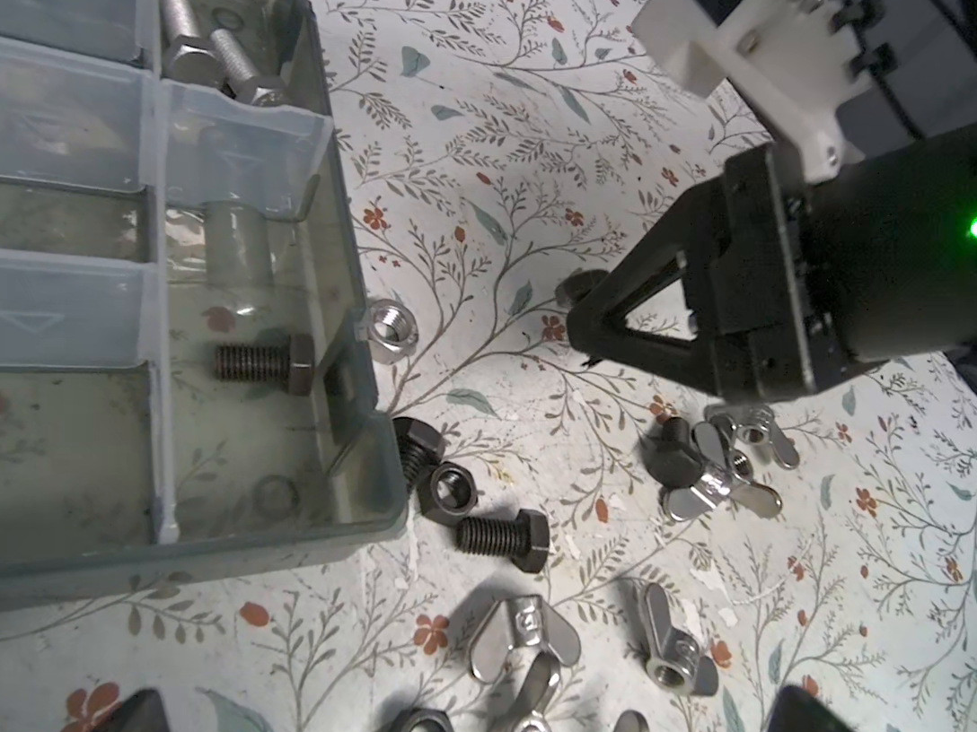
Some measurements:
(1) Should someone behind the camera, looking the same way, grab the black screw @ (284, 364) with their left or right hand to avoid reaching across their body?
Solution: left
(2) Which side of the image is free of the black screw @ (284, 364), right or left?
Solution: right
